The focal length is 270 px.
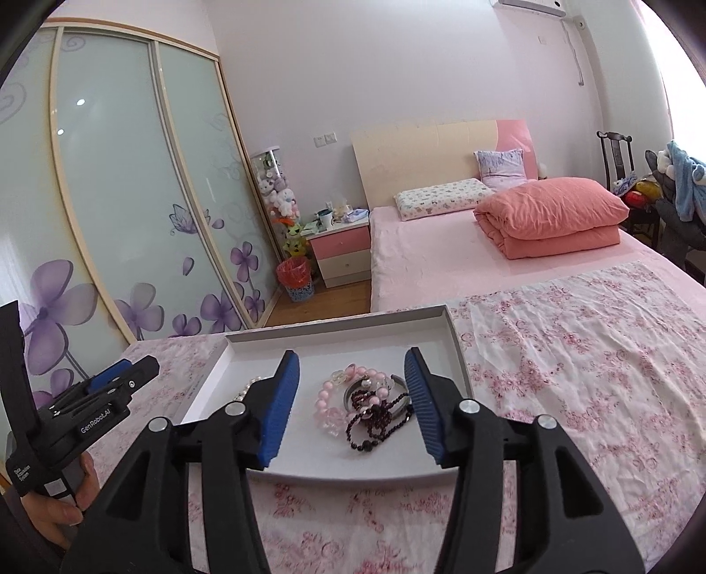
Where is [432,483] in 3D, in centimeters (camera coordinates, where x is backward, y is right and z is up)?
(-15.8, 6.0, -14.7)

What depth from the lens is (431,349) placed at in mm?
303

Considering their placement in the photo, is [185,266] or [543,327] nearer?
[543,327]

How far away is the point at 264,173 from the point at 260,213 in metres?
0.370

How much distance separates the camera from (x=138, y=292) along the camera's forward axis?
924 mm

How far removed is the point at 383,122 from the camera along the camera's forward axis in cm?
181.3

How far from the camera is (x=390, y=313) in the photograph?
33.4cm

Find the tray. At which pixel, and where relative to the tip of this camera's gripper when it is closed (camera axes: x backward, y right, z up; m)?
[335,337], offset (-0.225, -0.023, -0.031)

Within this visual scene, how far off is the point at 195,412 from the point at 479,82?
2.511 m

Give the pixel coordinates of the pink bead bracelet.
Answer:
[328,399]

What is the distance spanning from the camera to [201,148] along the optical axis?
4.706 ft

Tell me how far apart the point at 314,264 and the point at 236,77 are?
5.962 ft

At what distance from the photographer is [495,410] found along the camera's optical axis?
0.207m

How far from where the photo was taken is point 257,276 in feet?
6.459

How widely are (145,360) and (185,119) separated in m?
1.788

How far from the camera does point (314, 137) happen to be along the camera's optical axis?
1907 millimetres

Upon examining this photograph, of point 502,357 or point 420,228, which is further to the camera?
point 420,228

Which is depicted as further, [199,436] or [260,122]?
[260,122]

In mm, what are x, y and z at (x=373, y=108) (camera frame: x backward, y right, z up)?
(-1767, 162, 1367)
